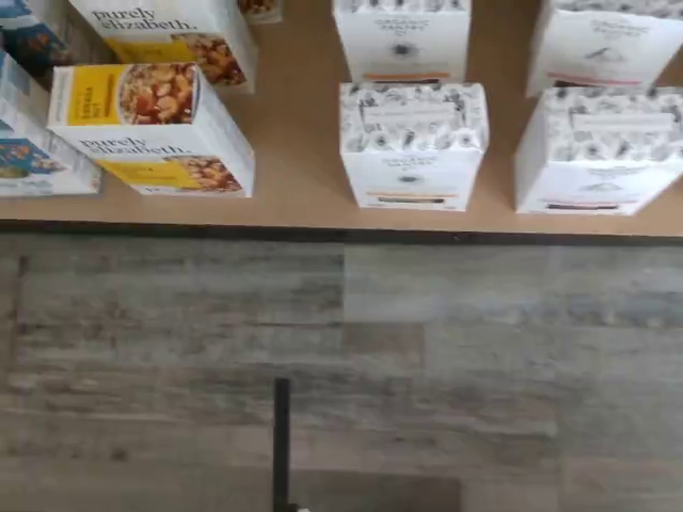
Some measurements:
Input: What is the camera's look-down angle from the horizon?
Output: approximately 77 deg
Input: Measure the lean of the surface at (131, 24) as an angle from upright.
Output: approximately 1 deg
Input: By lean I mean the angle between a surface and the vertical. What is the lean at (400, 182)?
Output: approximately 0 deg
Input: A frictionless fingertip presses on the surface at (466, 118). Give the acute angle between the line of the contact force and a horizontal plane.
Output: approximately 79 deg
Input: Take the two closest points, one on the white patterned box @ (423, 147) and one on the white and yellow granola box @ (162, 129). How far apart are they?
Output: approximately 11.5 cm
